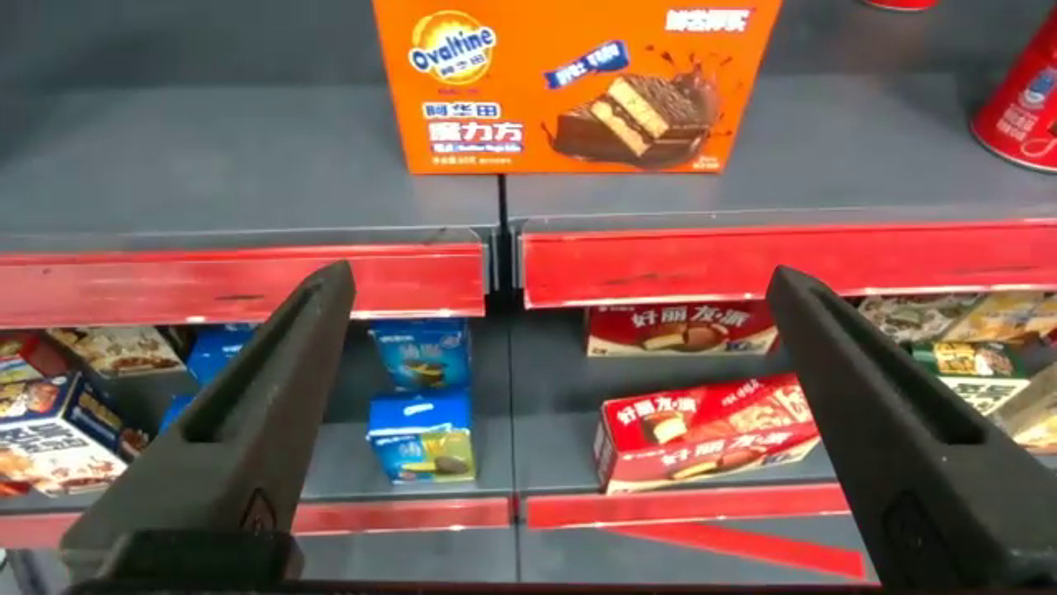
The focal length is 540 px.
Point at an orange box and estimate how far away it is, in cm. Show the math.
Position in the image: (545, 85)
Opposite edges: (392, 86), (750, 86)
Span in pixels = 750 - 392 = 358 px
True span ≈ 17.6 cm
Distance from the camera = focal length × true span / span in pixels = 540 × 17.6 / 358 = 26.5 cm
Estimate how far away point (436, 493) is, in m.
0.596
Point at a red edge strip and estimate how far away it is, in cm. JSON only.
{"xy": [30, 531], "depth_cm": 58.6}
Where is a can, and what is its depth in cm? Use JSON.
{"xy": [1014, 123], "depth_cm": 30.2}
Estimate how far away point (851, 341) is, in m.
0.098
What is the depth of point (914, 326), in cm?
62.0
